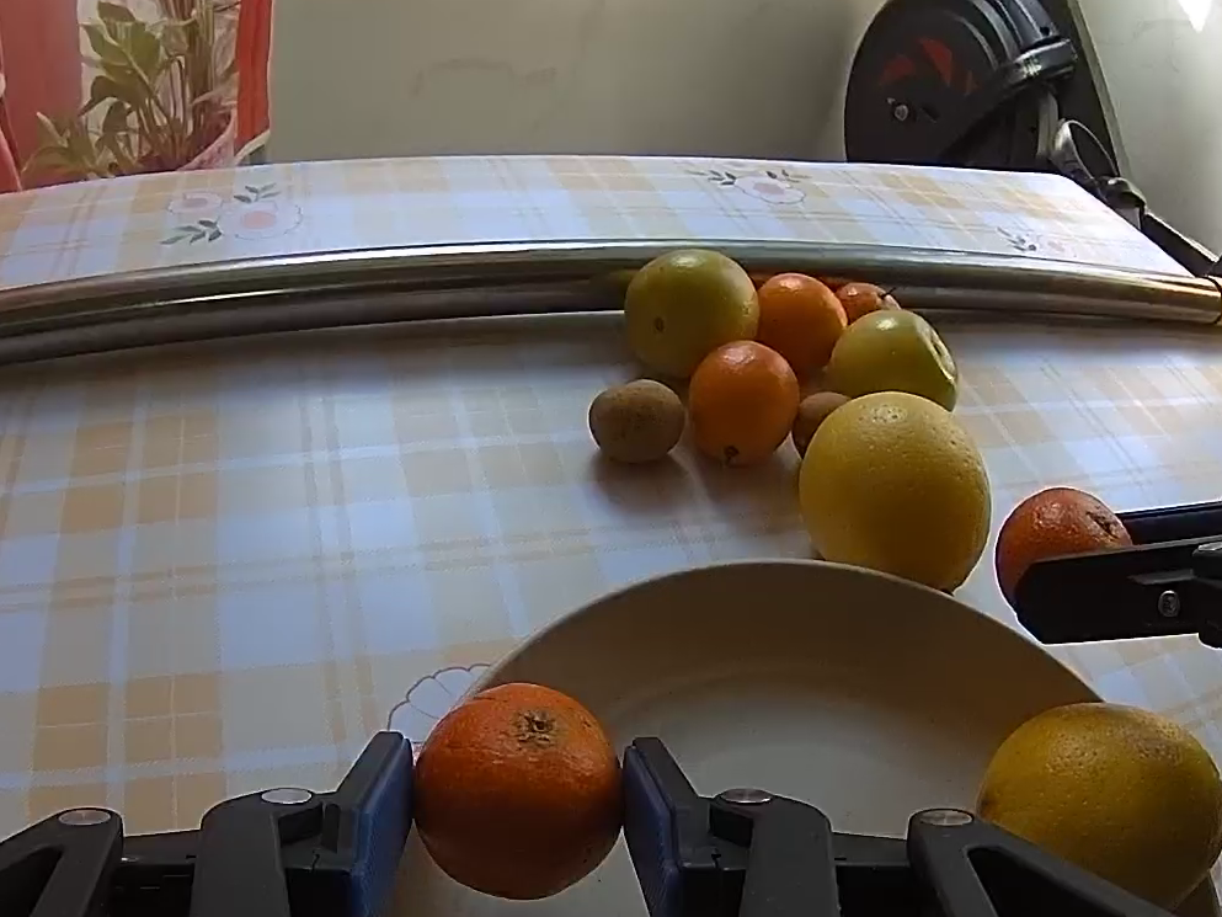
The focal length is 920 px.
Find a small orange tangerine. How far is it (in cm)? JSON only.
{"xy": [518, 787], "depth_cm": 13.6}
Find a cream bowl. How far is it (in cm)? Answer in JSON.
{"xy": [777, 680], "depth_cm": 22.6}
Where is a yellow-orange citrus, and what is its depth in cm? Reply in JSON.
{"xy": [1103, 803], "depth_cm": 15.8}
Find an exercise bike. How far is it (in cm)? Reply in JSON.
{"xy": [998, 64], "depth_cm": 101.2}
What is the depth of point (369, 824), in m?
0.11
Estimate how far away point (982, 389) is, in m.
0.35
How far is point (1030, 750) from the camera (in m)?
0.17
